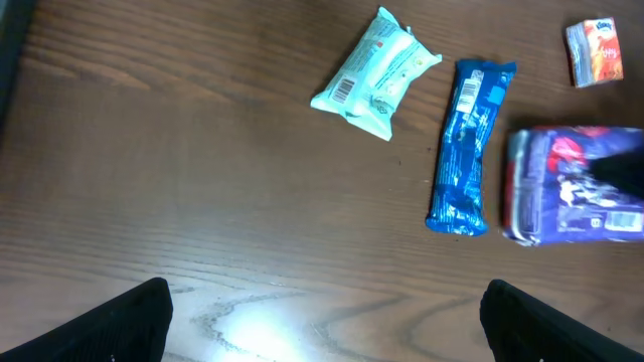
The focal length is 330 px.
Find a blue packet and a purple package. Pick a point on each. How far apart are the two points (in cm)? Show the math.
Blue packet: pixel (484, 76), depth ≈ 34.2 cm
Purple package: pixel (565, 207), depth ≈ 33.3 cm
Offset in the image plane ≈ 15.8 cm
Depth offset = 34.2 - 33.3 = 0.9 cm
Straight-line distance = √(offset in the image plane² + depth offset²) = √(15.8² + 0.9²) = 15.8 cm
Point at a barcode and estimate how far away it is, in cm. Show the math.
Location: (343, 91)
Opposite edges: (337, 100), (349, 78)
Size in the image = √((349 - 337)² + (100 - 78)²) = 25 px
True size ≈ 2.4 cm
Depth = focal length × true size / size in the image = 330 × 2.4 / 25 = 31.7 cm
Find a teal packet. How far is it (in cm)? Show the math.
Location: (389, 59)
Opposite edges: (349, 121), (413, 35)
Size in the image = √((413 - 349)² + (121 - 35)²) = 107 px
True size ≈ 10.5 cm
Depth = focal length × true size / size in the image = 330 × 10.5 / 107 = 32.4 cm
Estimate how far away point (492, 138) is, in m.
0.379
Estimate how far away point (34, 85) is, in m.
0.283
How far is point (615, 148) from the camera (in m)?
0.339
